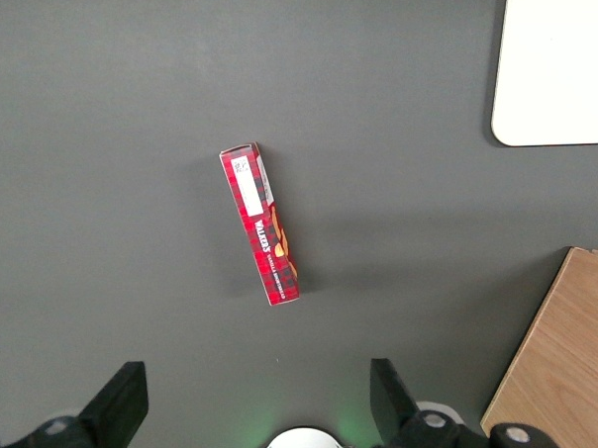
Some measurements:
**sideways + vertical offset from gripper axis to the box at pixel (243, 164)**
3.6 cm to the left, then 9.2 cm up

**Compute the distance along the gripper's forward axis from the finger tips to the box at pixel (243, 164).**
33.0 cm

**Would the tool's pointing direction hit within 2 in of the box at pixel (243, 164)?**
nope

